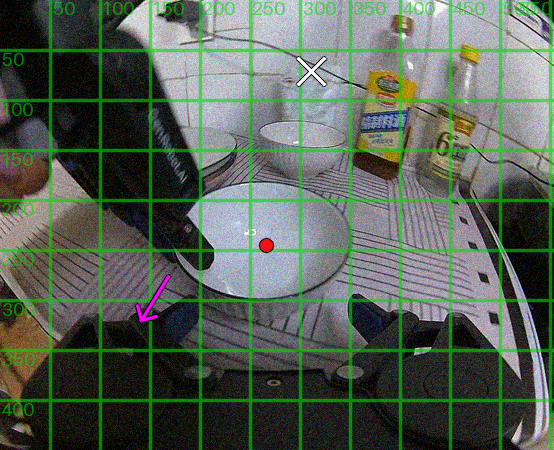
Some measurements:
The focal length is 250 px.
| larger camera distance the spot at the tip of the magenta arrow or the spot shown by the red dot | The spot shown by the red dot |
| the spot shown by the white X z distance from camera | 35.7 cm |
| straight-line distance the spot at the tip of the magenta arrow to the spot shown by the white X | 42.4 cm |
